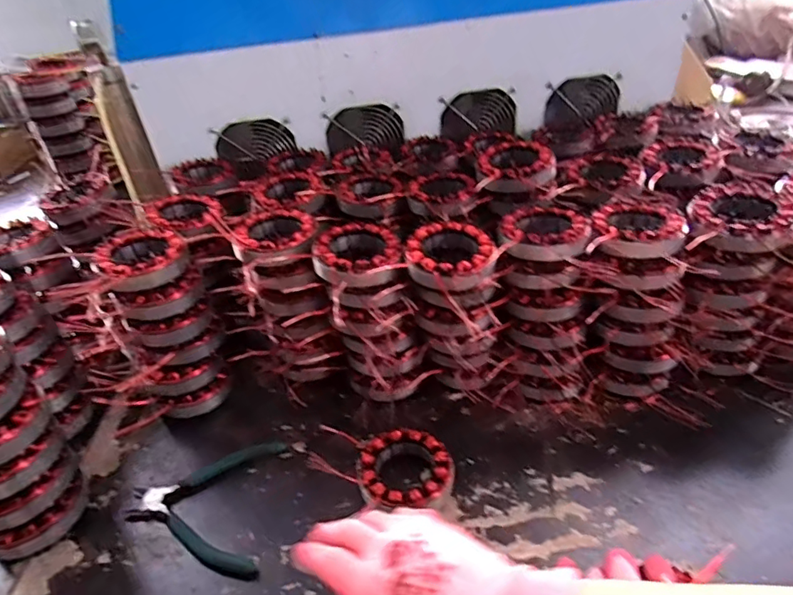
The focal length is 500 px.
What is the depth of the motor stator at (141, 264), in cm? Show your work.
Edge pixels: (94, 260), (189, 260)
Physical span ≈ 9.9 cm
Span in pixels = 189 − 94 = 95 px
Depth = focal length × physical span ÷ span in pixels = 500 × 9.9 ÷ 95 = 52.1 cm
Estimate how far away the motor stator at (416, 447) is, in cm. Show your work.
Edge pixels: (356, 468), (454, 468)
Physical span ≈ 9.3 cm
Span in pixels = 454 − 356 = 98 px
Depth = focal length × physical span ÷ span in pixels = 500 × 9.3 ÷ 98 = 47.4 cm
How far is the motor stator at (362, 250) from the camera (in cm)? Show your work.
Edge pixels: (312, 254), (401, 254)
Physical span ≈ 8.9 cm
Span in pixels = 401 − 312 = 89 px
Depth = focal length × physical span ÷ span in pixels = 500 × 8.9 ÷ 89 = 50.0 cm
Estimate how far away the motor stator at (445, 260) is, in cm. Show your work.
Edge pixels: (405, 256), (498, 256)
Physical span ≈ 9.2 cm
Span in pixels = 498 − 405 = 93 px
Depth = focal length × physical span ÷ span in pixels = 500 × 9.2 ÷ 93 = 49.5 cm
